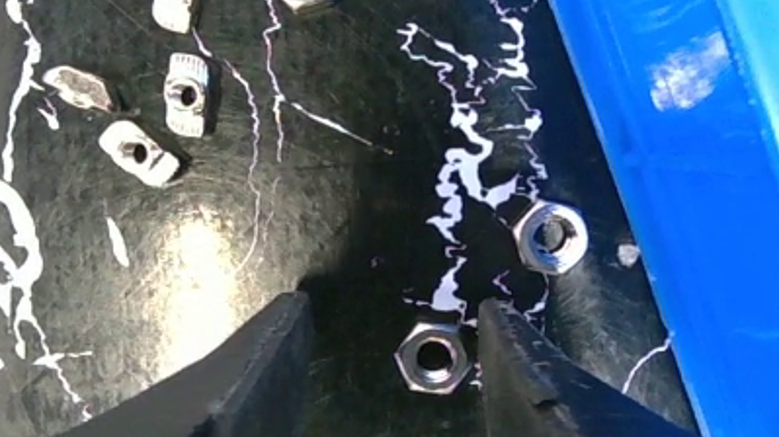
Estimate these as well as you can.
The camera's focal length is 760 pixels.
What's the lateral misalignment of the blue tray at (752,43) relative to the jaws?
right: 1.2 inches
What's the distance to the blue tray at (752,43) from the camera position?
2.5 inches
